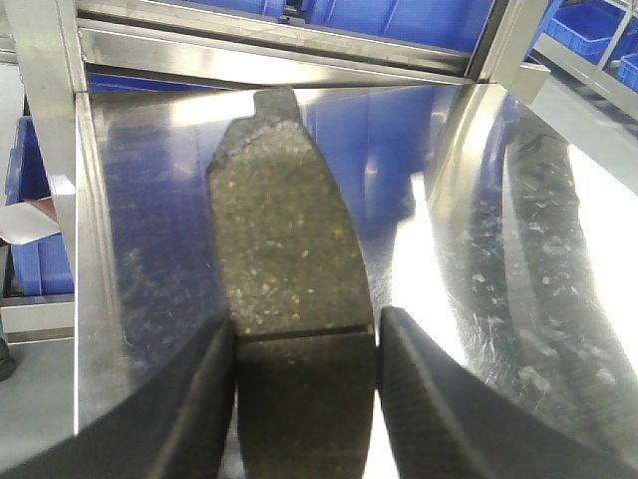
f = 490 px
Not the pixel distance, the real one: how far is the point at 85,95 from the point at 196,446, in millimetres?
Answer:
Approximately 587 millimetres.
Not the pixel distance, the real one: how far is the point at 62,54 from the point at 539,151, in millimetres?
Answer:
Approximately 583 millimetres.
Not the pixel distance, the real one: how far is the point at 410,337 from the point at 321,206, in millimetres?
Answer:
Approximately 33 millimetres.
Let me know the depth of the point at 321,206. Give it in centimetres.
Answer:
Roughly 10.9 centimetres from the viewpoint.
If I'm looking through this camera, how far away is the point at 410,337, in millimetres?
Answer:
The depth is 100 millimetres.
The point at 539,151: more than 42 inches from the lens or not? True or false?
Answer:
False.
